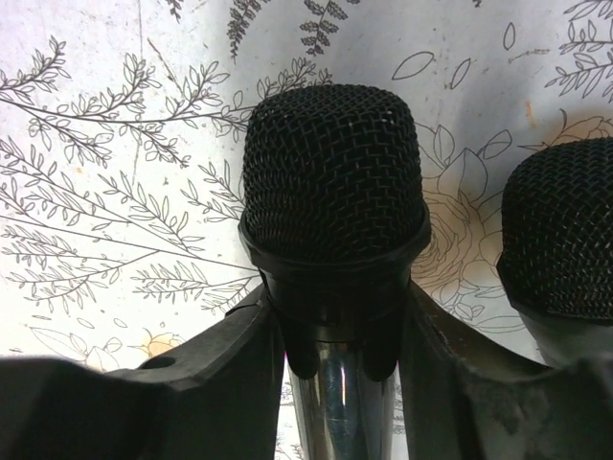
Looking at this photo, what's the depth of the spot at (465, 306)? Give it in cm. 14.9 cm.
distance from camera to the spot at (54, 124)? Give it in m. 0.139 m.
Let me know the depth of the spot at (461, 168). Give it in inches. 4.9 in.
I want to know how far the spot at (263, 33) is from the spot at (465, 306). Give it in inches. 4.5 in.
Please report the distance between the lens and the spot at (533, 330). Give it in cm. 10.5 cm.
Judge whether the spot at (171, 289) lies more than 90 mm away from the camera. Yes.
